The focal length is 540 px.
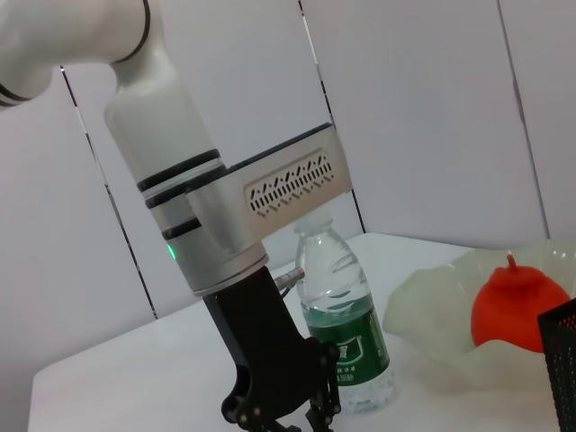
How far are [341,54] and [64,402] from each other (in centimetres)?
64.0

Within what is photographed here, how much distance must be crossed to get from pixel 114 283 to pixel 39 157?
21.9 cm

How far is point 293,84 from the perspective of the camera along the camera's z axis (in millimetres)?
941

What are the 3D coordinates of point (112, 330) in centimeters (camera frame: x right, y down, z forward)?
(-28.6, 17.8, 86.2)

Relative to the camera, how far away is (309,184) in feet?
1.171

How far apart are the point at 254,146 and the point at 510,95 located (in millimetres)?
433

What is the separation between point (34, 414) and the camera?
653mm

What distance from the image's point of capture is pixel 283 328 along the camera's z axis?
35.3cm

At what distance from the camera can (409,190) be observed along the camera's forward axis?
856mm

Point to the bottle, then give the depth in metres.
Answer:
[346, 334], 0.435 metres

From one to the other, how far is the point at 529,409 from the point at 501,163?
35.6cm

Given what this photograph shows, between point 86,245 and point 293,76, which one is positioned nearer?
point 86,245

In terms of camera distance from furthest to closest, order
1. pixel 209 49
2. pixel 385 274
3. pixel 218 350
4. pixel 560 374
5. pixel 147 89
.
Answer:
1. pixel 209 49
2. pixel 385 274
3. pixel 218 350
4. pixel 147 89
5. pixel 560 374

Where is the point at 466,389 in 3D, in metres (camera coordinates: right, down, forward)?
(0.139, 0.139, 0.443)

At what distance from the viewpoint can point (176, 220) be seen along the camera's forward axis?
0.334 meters

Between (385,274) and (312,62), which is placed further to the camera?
(312,62)

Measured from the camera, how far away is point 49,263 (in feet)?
2.688

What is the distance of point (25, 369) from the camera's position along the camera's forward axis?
0.816 m
